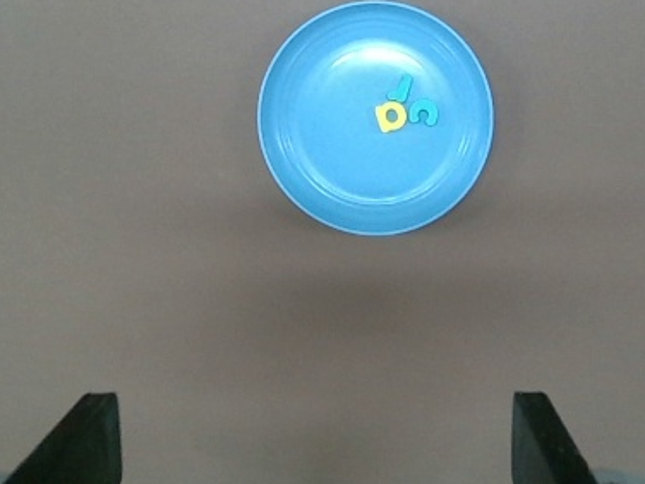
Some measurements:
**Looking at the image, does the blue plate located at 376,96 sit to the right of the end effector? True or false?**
true

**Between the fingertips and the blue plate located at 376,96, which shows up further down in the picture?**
the fingertips

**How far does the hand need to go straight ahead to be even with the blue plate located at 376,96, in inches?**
16.3

